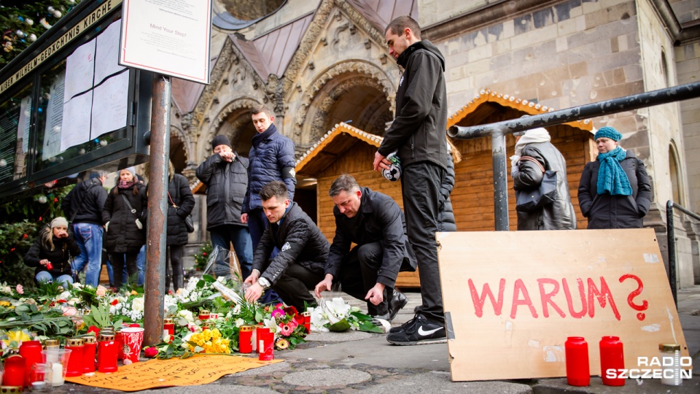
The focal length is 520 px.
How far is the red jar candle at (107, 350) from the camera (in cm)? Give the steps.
Edges: (107, 334), (106, 373)
Real span ≈ 19.4 cm
Span in the image = sqrt((107 - 106)^2 + (373 - 334)^2) = 39 px
Distance = focal length * real span / span in the image = 520 * 19.4 / 39 = 258.7 cm
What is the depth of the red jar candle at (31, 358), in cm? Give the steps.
Edges: (23, 341), (28, 386)
Real span ≈ 20.5 cm
Span in the image = sqrt((28 - 23)^2 + (386 - 341)^2) = 45 px
Distance = focal length * real span / span in the image = 520 * 20.5 / 45 = 236.9 cm
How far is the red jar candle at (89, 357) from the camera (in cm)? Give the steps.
Edges: (90, 335), (90, 372)
Real span ≈ 18.2 cm
Span in the image = 372 - 335 = 37 px
Distance = focal length * real span / span in the image = 520 * 18.2 / 37 = 255.8 cm
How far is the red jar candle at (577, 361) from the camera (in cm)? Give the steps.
Edges: (575, 336), (579, 386)
Real span ≈ 20.0 cm
Span in the image = sqrt((579 - 575)^2 + (386 - 336)^2) = 50 px
Distance = focal length * real span / span in the image = 520 * 20.0 / 50 = 208.0 cm
